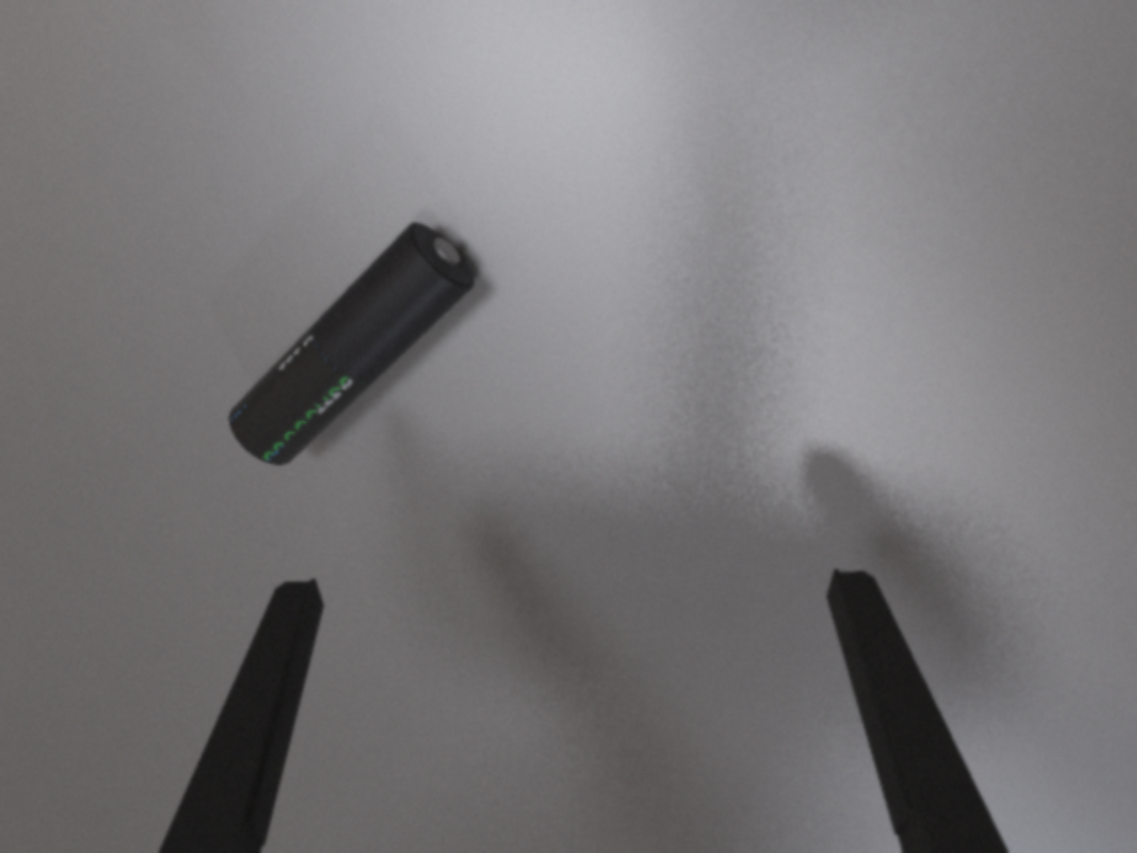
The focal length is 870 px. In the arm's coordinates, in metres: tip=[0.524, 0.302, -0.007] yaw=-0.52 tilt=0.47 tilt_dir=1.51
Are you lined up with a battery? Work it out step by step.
Battery: at (350, 345)
Spot straight below the gripper: (620, 487)
Error right in the image ≈ -0.042 m
Error up in the image ≈ 0.028 m
Image right, in the arm's axes = (cos(yaw), sin(yaw)) = (cos(-0.52), sin(-0.52)) = (0.868, -0.497)
Image up, in the arm's axes = (-sin(yaw), cos(yaw)) = (0.497, 0.868)
Move = error right · image right + error up · image up = -0.042 · (0.868, -0.497) + 0.028 · (0.497, 0.868) = (-0.023, 0.045) m
New position = tip + move = (0.524, 0.302) + (-0.023, 0.045) = (0.501, 0.347) m
Distance to move = √((-0.023)² + 0.045²) = 0.051 m
Lined up (within 0.02 m)? 0.051 ≥ 0.02, so no
